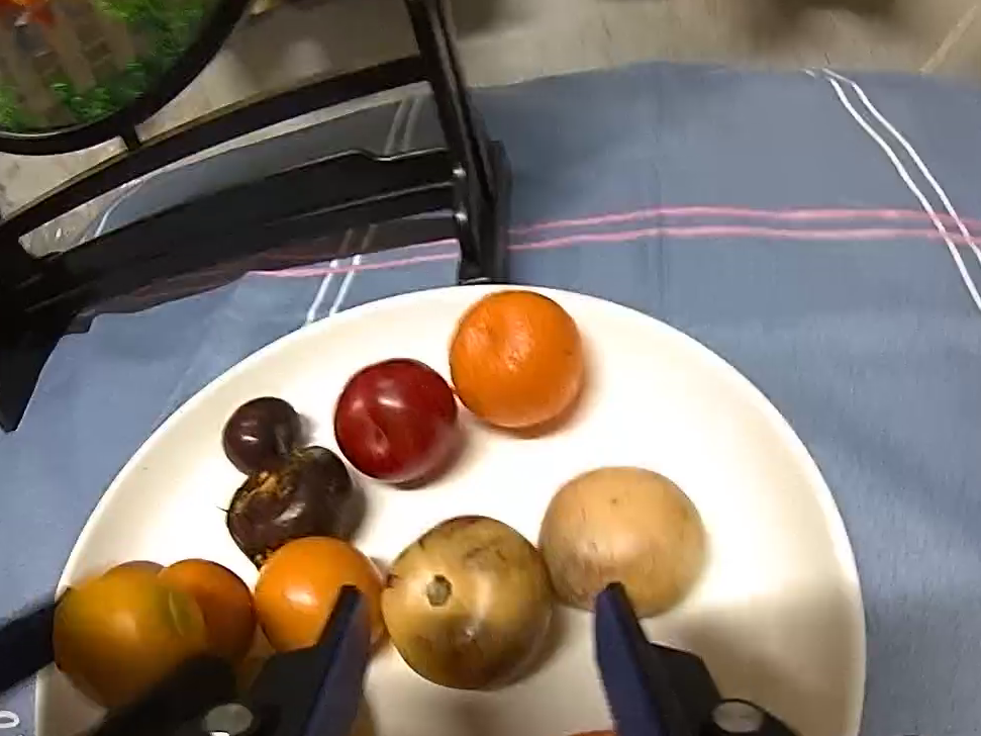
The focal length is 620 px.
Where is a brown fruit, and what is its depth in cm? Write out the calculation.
Pixel: (467, 604)
Edges: (409, 666), (531, 544)
Span in the image = √((531 − 409)² + (666 − 544)²) = 173 px
Actual span ≈ 4.5 cm
Depth = focal length × actual span ÷ span in the image = 620 × 4.5 ÷ 173 = 16.1 cm
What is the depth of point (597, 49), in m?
0.75
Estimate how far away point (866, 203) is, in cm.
23.1
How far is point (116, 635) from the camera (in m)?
0.12
